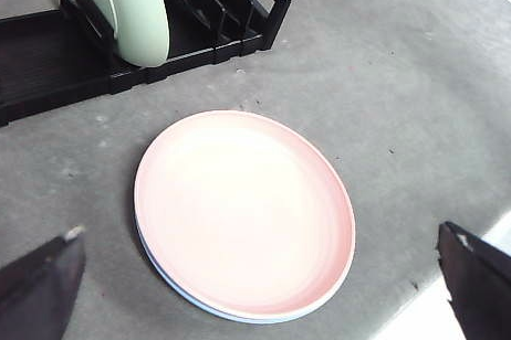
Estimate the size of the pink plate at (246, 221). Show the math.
True size ≈ 19.9 cm
Opposite edges: (136, 216), (353, 216)
Size in the image = 353 − 136 = 217 px
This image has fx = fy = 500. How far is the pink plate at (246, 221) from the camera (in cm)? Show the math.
Distance = focal length × true size ÷ size in the image = 500 × 19.9 ÷ 217 = 45.9 cm
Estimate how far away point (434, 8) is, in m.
0.842
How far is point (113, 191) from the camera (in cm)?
44.6
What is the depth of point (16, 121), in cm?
45.7
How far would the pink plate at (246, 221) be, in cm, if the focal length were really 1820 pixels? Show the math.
Distance = focal length × true size ÷ size in the image = 1820 × 19.9 ÷ 217 = 166.9 cm
